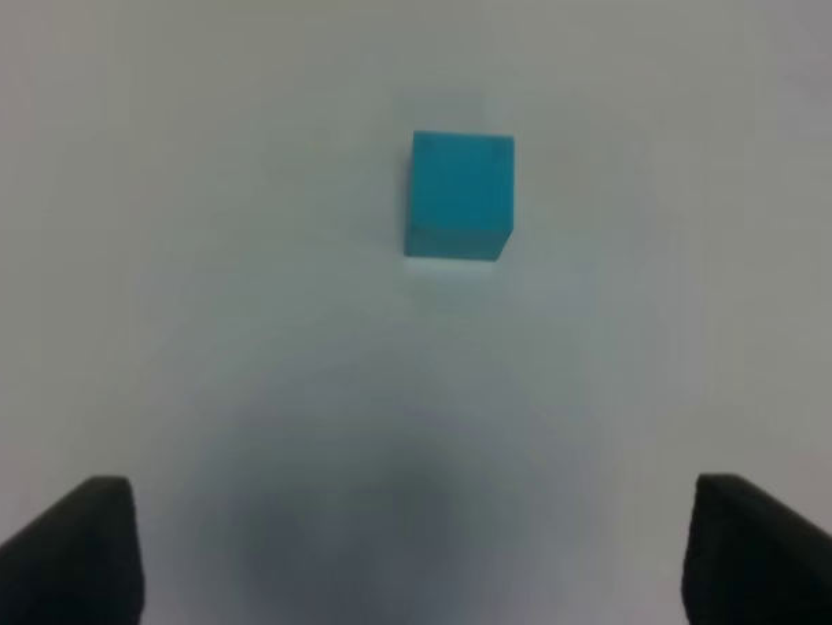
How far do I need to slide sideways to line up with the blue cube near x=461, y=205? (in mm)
About 21 millimeters right.
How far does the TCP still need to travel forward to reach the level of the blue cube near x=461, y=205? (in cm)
The blue cube near x=461, y=205 is 19.9 centimeters ahead.
